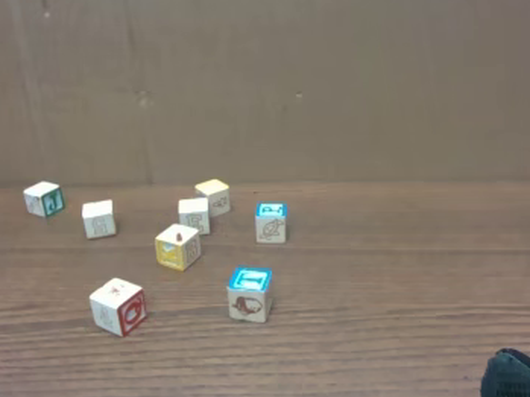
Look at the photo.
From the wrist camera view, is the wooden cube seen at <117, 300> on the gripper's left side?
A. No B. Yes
B. Yes
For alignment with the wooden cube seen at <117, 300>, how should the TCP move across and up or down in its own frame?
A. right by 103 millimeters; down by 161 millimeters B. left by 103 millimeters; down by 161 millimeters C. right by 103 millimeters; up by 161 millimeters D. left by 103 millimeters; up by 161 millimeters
B. left by 103 millimeters; down by 161 millimeters
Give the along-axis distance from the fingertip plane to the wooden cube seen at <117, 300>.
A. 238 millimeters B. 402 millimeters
A. 238 millimeters
